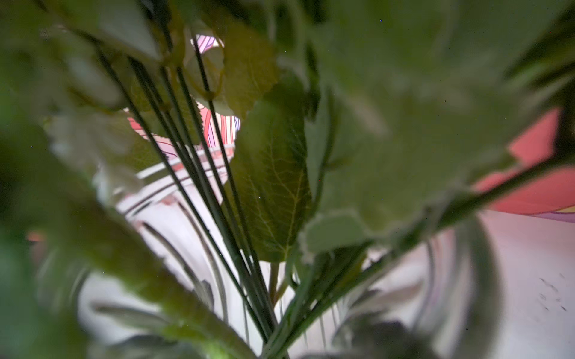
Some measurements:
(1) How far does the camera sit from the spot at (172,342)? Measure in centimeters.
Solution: Approximately 6.1 cm.
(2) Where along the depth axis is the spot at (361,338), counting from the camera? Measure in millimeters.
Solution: It's 72 mm away.
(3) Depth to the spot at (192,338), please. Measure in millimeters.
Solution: Estimated at 68 mm.
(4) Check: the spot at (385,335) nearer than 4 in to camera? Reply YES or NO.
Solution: YES
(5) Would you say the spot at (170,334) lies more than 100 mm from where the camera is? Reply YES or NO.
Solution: NO
